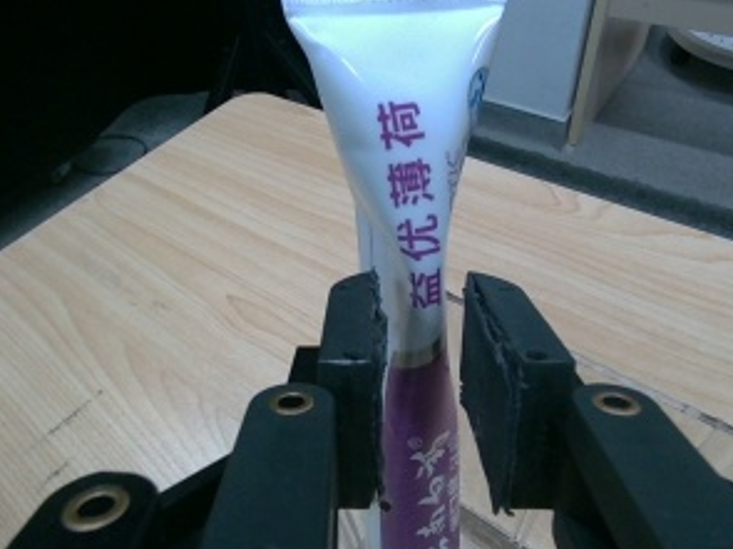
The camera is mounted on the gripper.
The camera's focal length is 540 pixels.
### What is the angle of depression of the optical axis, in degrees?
46

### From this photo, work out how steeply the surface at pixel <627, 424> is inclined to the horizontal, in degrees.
28

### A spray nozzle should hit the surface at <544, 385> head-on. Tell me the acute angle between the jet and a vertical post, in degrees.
53

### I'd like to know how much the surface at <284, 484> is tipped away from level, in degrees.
26

